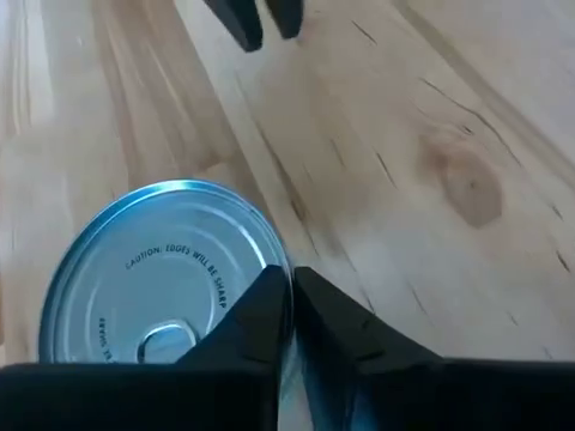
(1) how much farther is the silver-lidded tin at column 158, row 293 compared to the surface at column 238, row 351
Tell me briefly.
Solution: by 2.3 inches
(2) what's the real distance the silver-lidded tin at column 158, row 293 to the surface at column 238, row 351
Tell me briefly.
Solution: Just about 2.6 inches.
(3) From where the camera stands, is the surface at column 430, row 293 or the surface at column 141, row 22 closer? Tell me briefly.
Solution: It's the surface at column 430, row 293.
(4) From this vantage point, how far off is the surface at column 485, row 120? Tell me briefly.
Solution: Approximately 4.9 inches.
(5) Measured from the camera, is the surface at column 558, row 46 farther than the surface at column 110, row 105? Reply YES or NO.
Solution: NO
